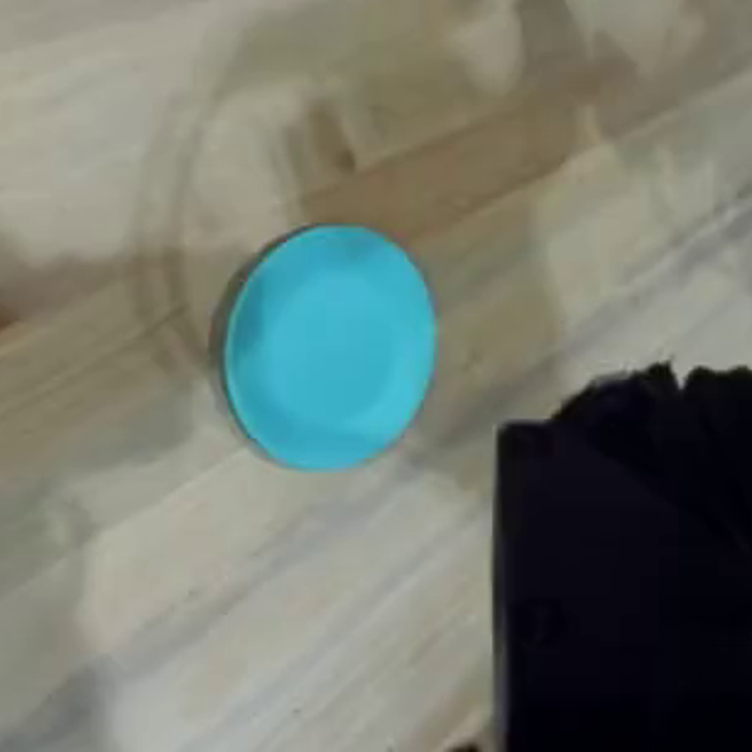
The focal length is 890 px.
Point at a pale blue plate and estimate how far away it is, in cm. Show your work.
Position in the image: (327, 351)
Edges: (329, 226), (329, 469)
Span in pixels = 469 - 226 = 243 px
True span: about 11.3 cm
Depth = focal length * true span / span in pixels = 890 * 11.3 / 243 = 41.4 cm
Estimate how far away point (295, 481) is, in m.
0.42
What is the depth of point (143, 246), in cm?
36.2
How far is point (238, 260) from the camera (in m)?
0.39
